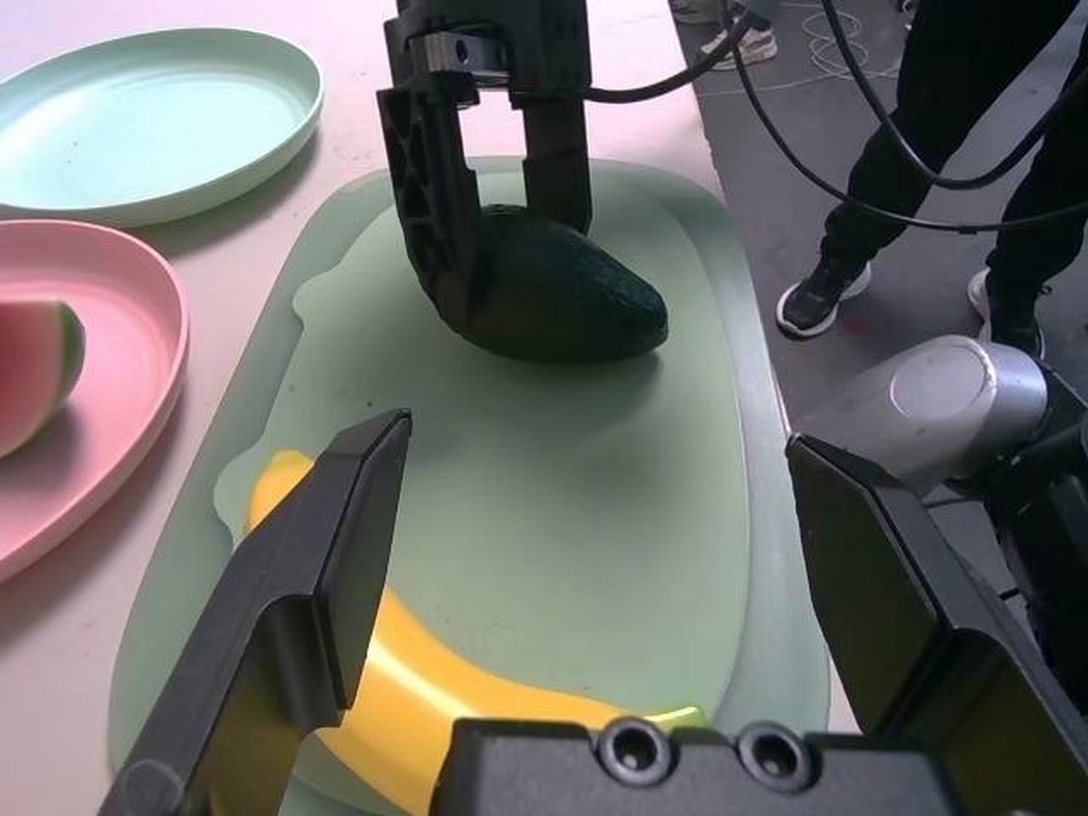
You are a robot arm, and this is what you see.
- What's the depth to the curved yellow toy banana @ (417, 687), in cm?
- 14.7 centimetres or so.
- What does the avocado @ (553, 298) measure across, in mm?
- Around 42 millimetres across.
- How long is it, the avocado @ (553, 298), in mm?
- It's about 63 millimetres long.
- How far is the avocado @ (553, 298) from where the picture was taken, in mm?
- The camera is 211 millimetres from the avocado @ (553, 298).
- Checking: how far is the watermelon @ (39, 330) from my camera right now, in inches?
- Approximately 8.4 inches.
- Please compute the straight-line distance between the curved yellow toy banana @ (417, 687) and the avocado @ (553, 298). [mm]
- That's roughly 120 millimetres.
